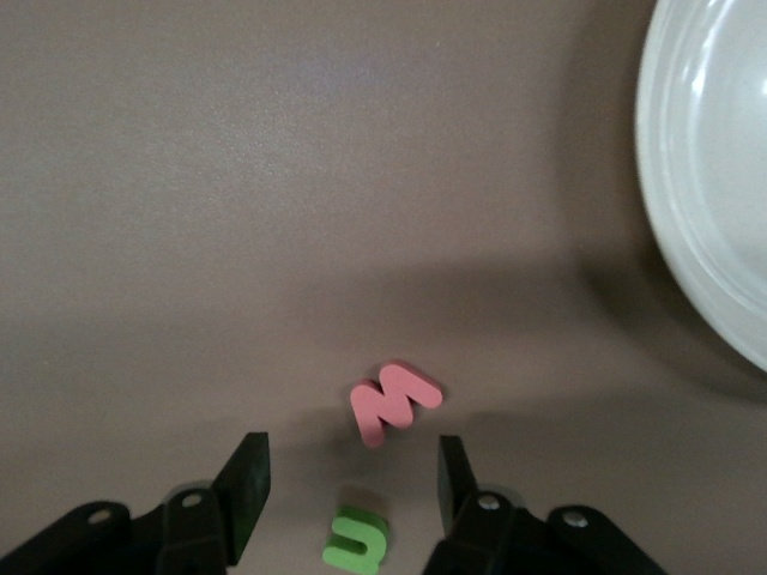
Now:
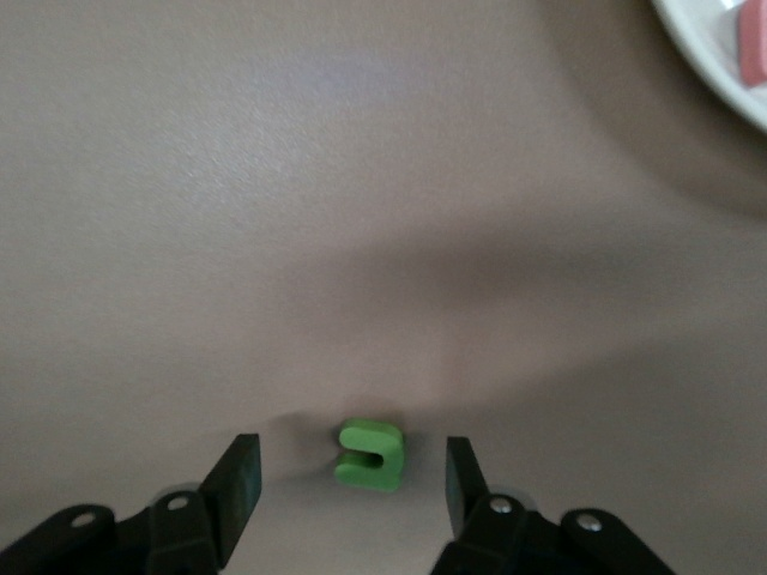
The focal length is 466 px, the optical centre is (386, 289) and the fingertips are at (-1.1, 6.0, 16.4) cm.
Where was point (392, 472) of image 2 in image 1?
[375, 560]
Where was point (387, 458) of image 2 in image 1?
[370, 545]
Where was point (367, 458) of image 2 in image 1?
[352, 544]
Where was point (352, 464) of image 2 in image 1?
[339, 547]
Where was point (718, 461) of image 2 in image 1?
out of view
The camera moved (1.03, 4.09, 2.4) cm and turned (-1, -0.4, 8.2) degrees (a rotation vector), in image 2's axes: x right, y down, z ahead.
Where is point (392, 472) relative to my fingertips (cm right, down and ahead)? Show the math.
Match in image 1: (375, 560)
Lens distortion: small
Without the rotation = (375, 560) rotated by (1, 0.4, -8.2) degrees = (416, 548)
Disparity in y = 548 − 472 = 76 px
Pixels from centre = 548 − 289 = 259 px
Depth = (focal length × move down − pixels from centre × move ahead) / disparity = (466 × 4.09 − 259 × 2.4) / 76 = (1905.94 − 621.6) / 76 = 1284.34 / 76 = 16.9 cm
Right of the camera = (x − centre x) × depth / focal length = (392 − 386) × 16.9 / 466 = 0.2 cm
Down from the camera = (y − centre y) × depth / focal length = (472 − 289) × 16.9 / 466 = 6.6 cm
Offset = (right, down, depth) − fingertips = (0.2, 6.6, 16.9) − (-1.1, 6.0, 16.4) = (1.3, 0.6, 0.5) cm
Would the fingertips close on that exact spot? maybe
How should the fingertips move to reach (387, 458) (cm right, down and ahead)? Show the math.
Match in image 1: (370, 545)
Lens distortion: small
Without the rotation = (370, 545) rotated by (1, 0.4, -8.2) degrees = (409, 534)
Disparity in y = 534 − 458 = 76 px
Pixels from centre = 534 − 289 = 245 px
Depth = (focal length × move down − pixels from centre × move ahead) / disparity = (466 × 4.09 − 245 × 2.4) / 76 = (1905.94 − 588) / 76 = 1317.94 / 76 = 17.3 cm
Right of the camera = (x − centre x) × depth / focal length = (387 − 386) × 17.3 / 466 = 0.0 cm
Down from the camera = (y − centre y) × depth / focal length = (458 − 289) × 17.3 / 466 = 6.3 cm
Offset = (right, down, depth) − fingertips = (0.0, 6.3, 17.3) − (-1.1, 6.0, 16.4) = (1.1, 0.3, 0.9) cm
Would the fingertips close on that exact spot? maybe
